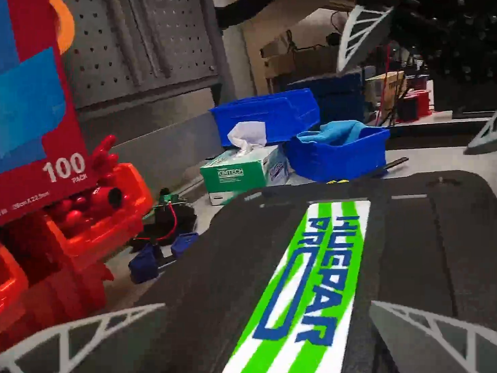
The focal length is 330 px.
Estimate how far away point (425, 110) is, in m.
0.852
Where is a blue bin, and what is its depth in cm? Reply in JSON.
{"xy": [287, 113], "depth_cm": 55.9}
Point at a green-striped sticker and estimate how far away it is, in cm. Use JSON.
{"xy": [287, 355], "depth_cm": 11.7}
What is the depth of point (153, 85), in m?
0.540
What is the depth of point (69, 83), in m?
0.424
